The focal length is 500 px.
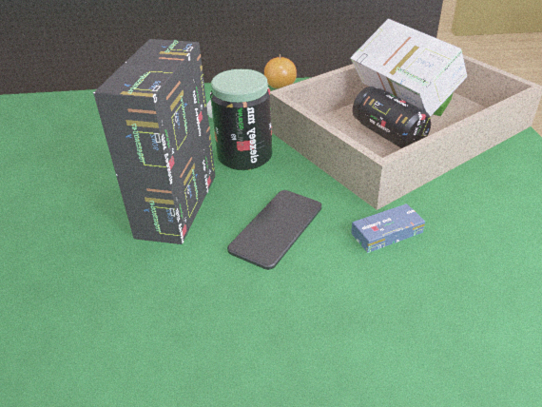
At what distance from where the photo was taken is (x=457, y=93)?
0.939 metres

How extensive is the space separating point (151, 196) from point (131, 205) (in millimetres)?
34

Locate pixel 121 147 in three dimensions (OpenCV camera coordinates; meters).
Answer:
(-0.166, -0.062, 0.567)

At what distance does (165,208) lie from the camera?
614mm

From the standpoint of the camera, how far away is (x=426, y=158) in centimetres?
69.6

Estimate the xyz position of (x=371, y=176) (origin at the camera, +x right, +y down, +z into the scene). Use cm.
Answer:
(13.6, -3.7, 66.9)

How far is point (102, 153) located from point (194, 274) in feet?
1.050

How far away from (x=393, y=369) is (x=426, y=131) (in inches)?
16.46

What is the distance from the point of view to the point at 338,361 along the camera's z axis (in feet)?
1.673

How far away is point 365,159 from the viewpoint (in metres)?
0.665

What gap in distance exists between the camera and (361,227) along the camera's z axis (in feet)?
2.071

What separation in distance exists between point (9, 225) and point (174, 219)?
23.8 cm

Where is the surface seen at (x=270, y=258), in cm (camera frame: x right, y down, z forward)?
(0.0, 6.7, 61.4)

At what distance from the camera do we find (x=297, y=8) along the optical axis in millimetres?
1166

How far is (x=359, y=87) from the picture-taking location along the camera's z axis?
2.986 feet

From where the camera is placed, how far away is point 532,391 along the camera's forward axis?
0.475 metres

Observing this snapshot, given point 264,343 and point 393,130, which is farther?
point 393,130

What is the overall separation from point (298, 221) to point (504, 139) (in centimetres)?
40.8

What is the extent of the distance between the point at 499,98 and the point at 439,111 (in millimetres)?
111
